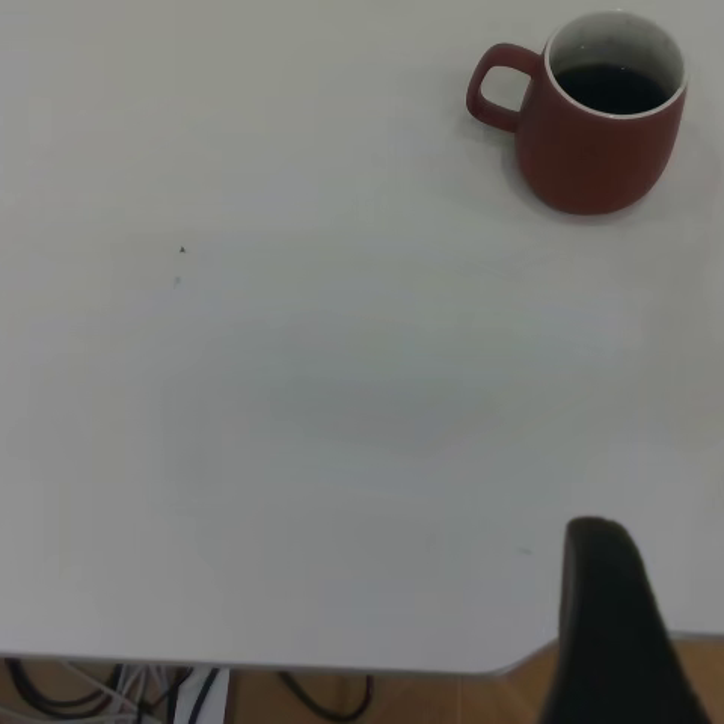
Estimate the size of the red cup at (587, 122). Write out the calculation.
Real size ~ 10.6 cm
Edge pixels: (558, 32), (616, 209)
Apparent size = sqrt((616 - 558)**2 + (209 - 32)**2) = 186 px
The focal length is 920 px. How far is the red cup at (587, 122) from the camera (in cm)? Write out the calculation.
Depth = focal length * real size / apparent size = 920 * 10.6 / 186 = 52.4 cm
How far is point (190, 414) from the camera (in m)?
0.51
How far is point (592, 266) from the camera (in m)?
0.56
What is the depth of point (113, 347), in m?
0.52
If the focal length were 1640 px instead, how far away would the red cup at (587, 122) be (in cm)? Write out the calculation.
Depth = focal length * real size / apparent size = 1640 * 10.6 / 186 = 93.5 cm
